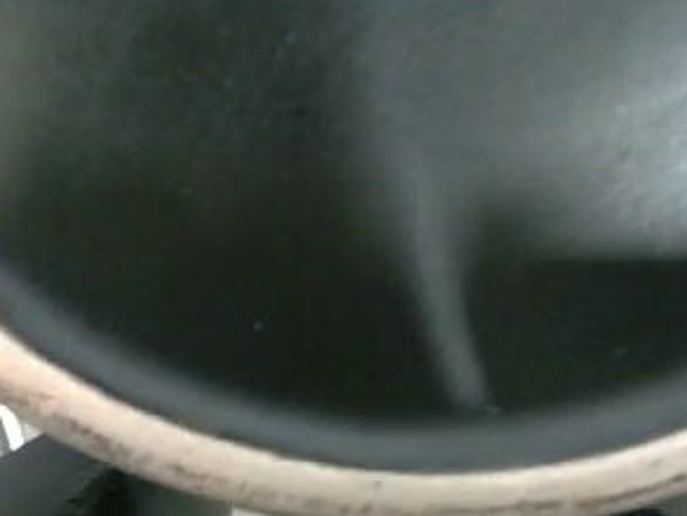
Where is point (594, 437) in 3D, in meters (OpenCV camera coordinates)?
(0.017, 0.012, 0.061)

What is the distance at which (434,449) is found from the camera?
6.1cm

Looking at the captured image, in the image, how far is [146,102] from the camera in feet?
0.181

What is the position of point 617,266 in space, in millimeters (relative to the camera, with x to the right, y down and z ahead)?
(18, 1, 61)

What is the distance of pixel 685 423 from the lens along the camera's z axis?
0.061 meters

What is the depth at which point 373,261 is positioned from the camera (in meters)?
0.061

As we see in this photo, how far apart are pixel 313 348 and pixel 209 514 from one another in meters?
0.070

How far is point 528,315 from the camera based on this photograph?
0.061 metres

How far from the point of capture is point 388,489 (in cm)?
6.1

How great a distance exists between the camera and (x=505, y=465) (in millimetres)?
61

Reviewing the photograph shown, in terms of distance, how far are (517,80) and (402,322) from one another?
0.68 inches

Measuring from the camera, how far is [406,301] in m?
0.061

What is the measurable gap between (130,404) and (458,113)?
28 mm

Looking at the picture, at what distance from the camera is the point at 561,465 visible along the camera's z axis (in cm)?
6.1

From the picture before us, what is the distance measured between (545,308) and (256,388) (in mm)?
20

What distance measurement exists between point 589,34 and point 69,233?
3.5cm

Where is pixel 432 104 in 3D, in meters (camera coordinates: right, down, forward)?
(0.006, -0.010, 0.058)
